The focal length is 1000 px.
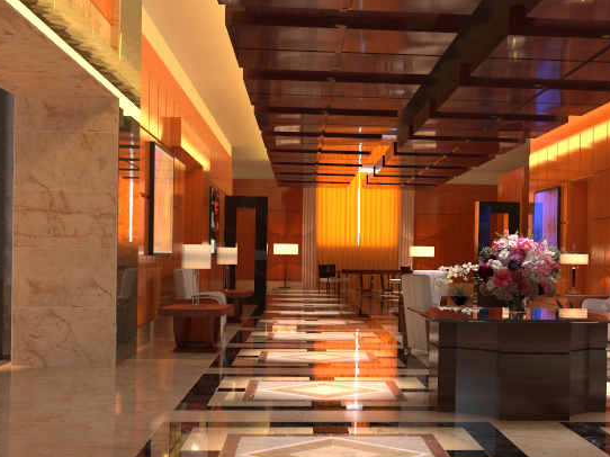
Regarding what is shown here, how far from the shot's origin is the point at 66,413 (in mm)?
7353

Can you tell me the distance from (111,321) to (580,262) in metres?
8.18

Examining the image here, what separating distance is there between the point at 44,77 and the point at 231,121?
45.3 feet

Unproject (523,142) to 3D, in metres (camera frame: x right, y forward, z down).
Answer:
(4.00, 18.03, -1.58)

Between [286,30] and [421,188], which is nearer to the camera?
[286,30]

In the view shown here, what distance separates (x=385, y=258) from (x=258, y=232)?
12.2 m

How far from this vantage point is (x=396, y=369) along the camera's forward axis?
33.6ft

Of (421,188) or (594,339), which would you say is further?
(421,188)

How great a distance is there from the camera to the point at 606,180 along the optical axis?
1605 centimetres

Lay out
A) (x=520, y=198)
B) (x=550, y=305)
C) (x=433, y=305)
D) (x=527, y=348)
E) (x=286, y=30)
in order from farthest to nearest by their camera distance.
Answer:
(x=520, y=198), (x=550, y=305), (x=433, y=305), (x=286, y=30), (x=527, y=348)

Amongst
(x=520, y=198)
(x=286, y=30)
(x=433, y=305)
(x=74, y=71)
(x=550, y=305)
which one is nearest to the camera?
(x=74, y=71)

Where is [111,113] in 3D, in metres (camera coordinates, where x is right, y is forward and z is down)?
(-1.96, 10.47, -1.17)

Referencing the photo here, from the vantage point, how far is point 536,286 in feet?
24.8

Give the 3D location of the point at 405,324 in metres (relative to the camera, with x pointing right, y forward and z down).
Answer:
(1.23, 12.12, 1.18)

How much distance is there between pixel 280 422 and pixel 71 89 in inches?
178

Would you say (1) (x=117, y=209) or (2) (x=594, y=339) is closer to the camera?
(2) (x=594, y=339)

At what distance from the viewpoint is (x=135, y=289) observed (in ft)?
38.0

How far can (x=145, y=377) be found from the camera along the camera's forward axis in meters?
9.47

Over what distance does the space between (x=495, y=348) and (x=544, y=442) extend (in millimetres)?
1123

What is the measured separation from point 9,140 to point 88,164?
1564mm

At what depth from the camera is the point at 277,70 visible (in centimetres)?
1211

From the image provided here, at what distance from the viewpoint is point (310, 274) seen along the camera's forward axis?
34.6 m

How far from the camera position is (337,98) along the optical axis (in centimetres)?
1350
